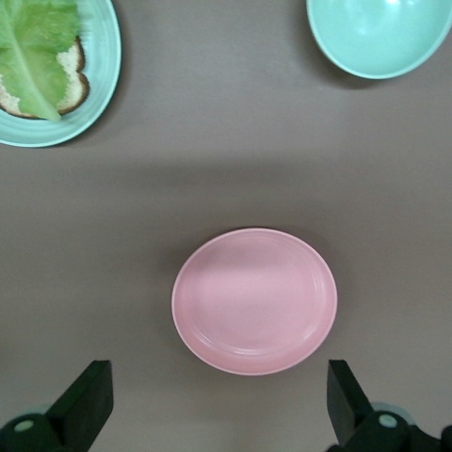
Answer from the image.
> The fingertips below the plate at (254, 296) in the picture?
yes
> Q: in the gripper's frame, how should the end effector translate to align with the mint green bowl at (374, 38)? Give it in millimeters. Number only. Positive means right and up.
(+139, +235)
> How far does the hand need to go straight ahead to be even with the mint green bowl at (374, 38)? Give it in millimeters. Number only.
217
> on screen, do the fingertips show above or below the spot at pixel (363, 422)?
above
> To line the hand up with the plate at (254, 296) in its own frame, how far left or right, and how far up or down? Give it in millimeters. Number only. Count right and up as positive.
(+23, -46)
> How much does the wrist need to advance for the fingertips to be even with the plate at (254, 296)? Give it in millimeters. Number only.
290
